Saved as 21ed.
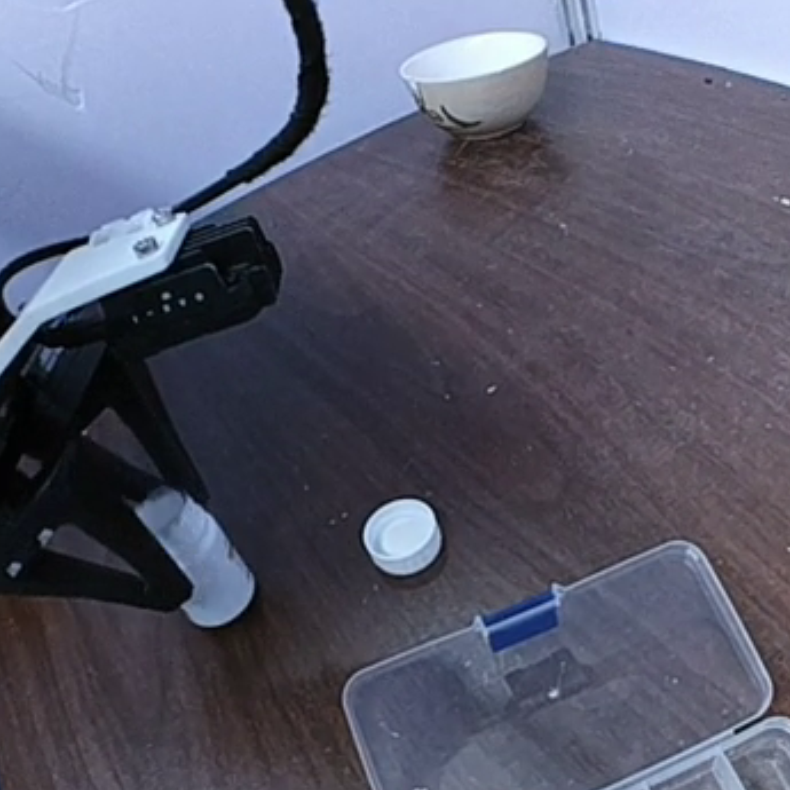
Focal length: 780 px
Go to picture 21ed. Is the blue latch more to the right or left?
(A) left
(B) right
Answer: (B)
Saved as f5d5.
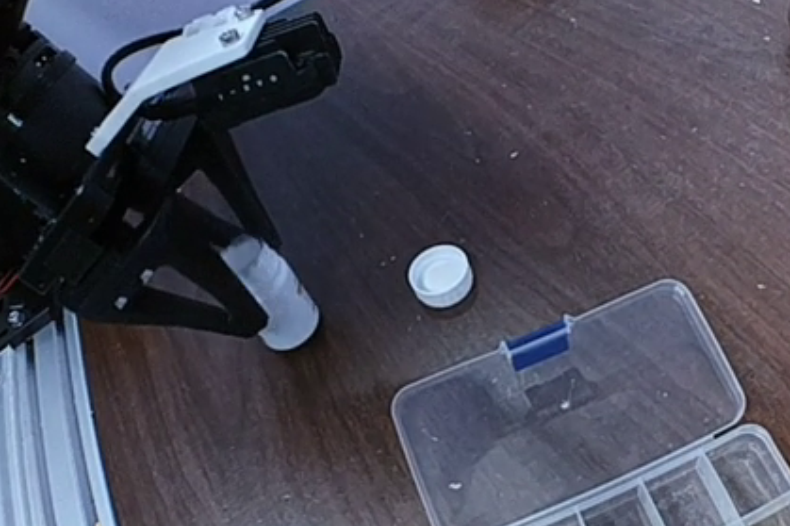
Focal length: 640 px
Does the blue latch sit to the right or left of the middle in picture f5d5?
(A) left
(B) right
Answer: (B)
